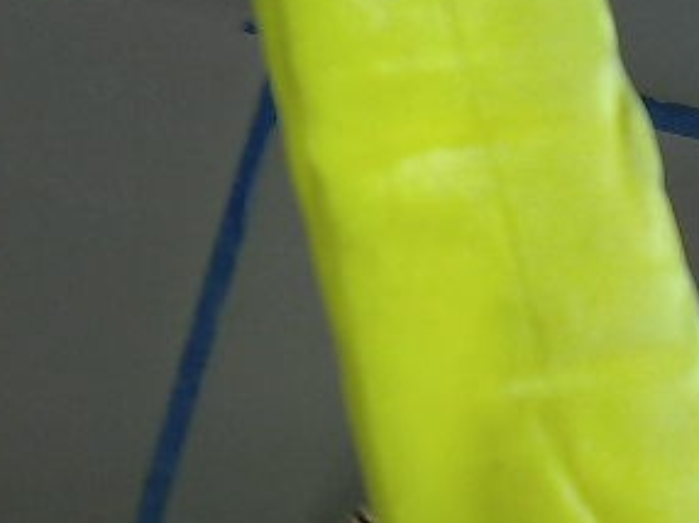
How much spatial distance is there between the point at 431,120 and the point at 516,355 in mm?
29

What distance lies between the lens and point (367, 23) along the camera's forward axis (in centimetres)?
13.2

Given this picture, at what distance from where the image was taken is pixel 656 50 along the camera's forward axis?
0.371m

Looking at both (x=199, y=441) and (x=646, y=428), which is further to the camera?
(x=199, y=441)

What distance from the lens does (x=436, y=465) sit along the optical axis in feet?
0.412

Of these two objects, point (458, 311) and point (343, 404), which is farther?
point (343, 404)

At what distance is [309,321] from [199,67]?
102 millimetres

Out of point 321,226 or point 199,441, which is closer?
point 321,226

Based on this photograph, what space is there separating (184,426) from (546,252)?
299 millimetres

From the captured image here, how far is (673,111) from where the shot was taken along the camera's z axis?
0.367 meters

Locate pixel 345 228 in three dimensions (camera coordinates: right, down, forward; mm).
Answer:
(0, -4, 132)

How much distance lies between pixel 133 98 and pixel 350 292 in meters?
0.315

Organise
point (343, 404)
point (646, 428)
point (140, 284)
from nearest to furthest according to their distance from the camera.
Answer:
point (646, 428)
point (343, 404)
point (140, 284)

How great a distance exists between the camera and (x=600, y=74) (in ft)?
0.434

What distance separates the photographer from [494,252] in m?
0.127

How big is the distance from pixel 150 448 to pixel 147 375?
26 millimetres

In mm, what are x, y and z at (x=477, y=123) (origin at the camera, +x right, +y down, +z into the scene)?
(15, -16, 129)

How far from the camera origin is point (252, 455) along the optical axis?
1.314ft

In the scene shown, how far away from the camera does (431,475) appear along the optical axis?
12.6cm

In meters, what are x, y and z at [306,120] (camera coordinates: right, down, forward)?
(-0.005, -0.017, 0.135)

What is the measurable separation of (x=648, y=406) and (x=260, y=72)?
0.310 meters

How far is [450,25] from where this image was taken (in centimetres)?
13.0

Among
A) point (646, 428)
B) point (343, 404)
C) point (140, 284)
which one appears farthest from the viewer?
point (140, 284)
